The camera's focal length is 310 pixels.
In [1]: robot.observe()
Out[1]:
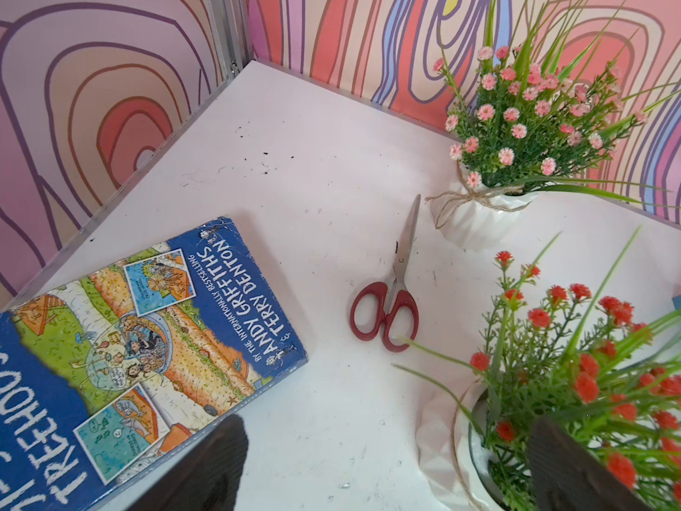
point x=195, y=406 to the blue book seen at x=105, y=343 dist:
7.4 cm
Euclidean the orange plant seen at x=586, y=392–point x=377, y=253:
22.8 cm
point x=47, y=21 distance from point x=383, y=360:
37.0 cm
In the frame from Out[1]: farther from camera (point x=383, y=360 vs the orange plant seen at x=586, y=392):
Point x=383, y=360
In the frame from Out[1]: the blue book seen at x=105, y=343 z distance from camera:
23.5 cm
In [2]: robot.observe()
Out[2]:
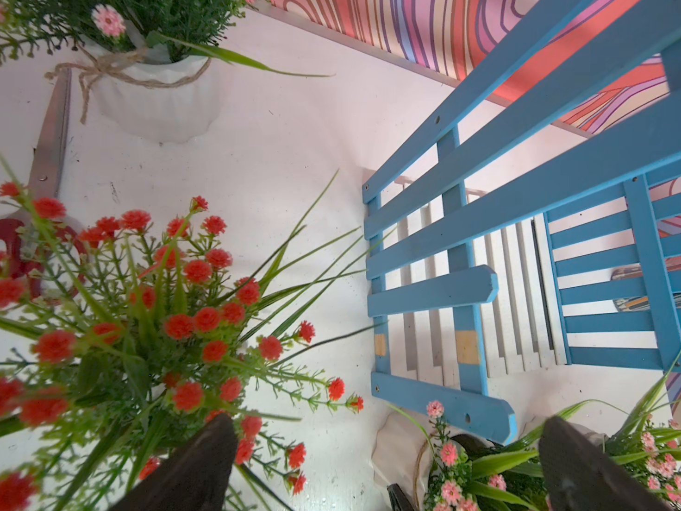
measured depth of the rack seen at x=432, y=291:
21.5 cm
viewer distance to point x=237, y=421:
13.3 cm
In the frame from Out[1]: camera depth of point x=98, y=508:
21.5 cm
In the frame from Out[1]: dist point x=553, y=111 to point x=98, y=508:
39.1 cm
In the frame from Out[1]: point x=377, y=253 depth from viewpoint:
32.1 cm
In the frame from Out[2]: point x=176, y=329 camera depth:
12.8 cm
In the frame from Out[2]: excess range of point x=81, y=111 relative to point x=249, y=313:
12.4 cm
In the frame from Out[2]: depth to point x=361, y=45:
40.9 cm
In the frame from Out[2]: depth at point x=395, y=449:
26.9 cm
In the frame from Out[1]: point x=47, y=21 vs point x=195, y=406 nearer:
Point x=195, y=406
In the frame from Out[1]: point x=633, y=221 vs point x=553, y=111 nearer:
Point x=553, y=111
